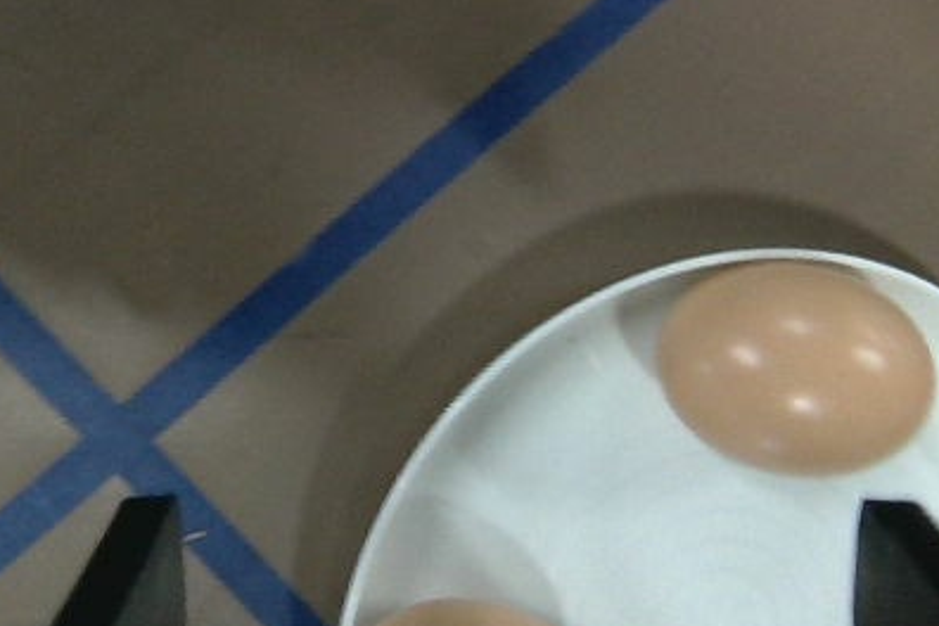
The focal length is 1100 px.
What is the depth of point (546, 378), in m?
0.235
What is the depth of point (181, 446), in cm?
22.7
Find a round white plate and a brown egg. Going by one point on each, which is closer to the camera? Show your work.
Round white plate: pixel (563, 499), depth ≈ 24.1 cm
Brown egg: pixel (793, 368), depth ≈ 21.7 cm
Compare the depths: 21.7 < 24.1
Answer: brown egg
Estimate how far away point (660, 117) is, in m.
0.241
